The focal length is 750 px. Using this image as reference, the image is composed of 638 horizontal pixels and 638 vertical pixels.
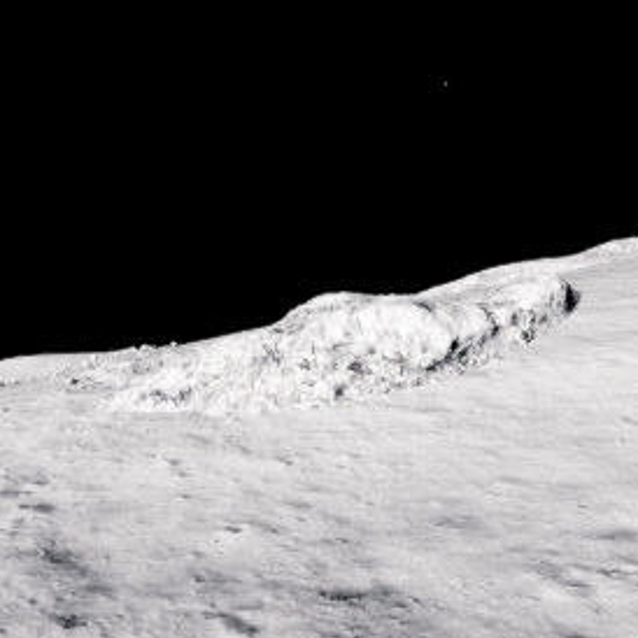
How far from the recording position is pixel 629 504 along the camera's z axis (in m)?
12.0

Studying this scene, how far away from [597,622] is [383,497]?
238 inches

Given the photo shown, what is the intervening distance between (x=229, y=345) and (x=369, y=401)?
4.91 metres

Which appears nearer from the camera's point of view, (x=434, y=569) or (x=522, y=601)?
(x=522, y=601)

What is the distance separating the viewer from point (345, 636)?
896 cm

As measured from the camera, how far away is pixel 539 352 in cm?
2232

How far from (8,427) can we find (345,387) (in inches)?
455

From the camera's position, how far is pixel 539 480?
1367cm

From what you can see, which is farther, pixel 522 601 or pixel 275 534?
pixel 275 534

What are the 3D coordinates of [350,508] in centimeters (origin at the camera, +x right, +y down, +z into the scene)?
(62, 360, 1374)

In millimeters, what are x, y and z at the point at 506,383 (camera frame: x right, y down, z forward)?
(5317, 1856, 20401)

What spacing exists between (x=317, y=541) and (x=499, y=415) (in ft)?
24.2

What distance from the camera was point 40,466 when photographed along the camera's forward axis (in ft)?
66.1

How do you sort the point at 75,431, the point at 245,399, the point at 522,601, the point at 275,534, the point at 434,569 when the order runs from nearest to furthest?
the point at 522,601, the point at 434,569, the point at 275,534, the point at 245,399, the point at 75,431

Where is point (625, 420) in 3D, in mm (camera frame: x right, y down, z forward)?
(7106, 2355, 16186)

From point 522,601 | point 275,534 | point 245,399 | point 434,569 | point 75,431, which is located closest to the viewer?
point 522,601

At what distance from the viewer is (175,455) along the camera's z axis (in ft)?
63.2

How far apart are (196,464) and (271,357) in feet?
17.1

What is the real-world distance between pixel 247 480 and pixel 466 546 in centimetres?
631

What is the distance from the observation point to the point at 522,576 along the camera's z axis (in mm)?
10036

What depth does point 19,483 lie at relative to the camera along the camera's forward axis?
1893 cm

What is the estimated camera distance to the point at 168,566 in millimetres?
12167
